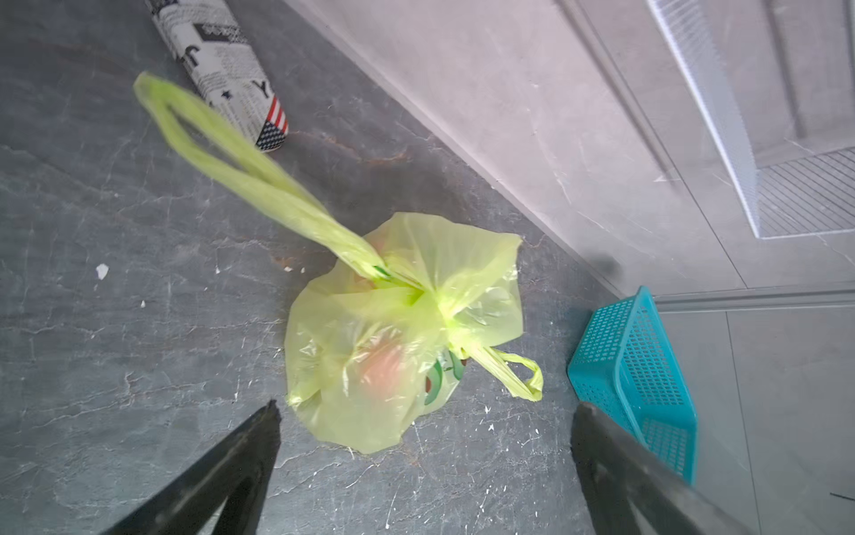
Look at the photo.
Quick one: fingertip distance to the newspaper-print roll at (221,59)?
A. 0.507 metres B. 0.324 metres
B
Quick one: fingertip distance to the knot at (430,301)?
A. 0.078 metres B. 0.554 metres C. 0.150 metres D. 0.288 metres
C
Quick one: fingertip distance to the orange-pink peach at (383,369)?
A. 0.204 metres B. 0.313 metres C. 0.087 metres D. 0.133 metres
D
